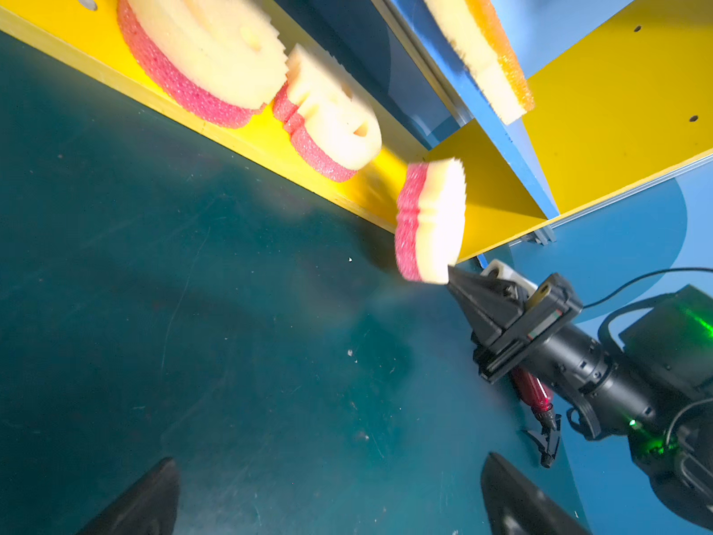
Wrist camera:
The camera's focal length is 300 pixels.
What depth would a depth sensor at the camera report for point 414,341?
12.7 inches

What's the depth to point 164,368?
5.5 inches

Distance from camera: which is greater, point 633,332 or point 27,87?
point 633,332

Could you estimate how far point 411,191 is from the camera?
10.8 inches

Which is closer to where the photo was taken from, point 148,76 or point 633,266?
point 148,76

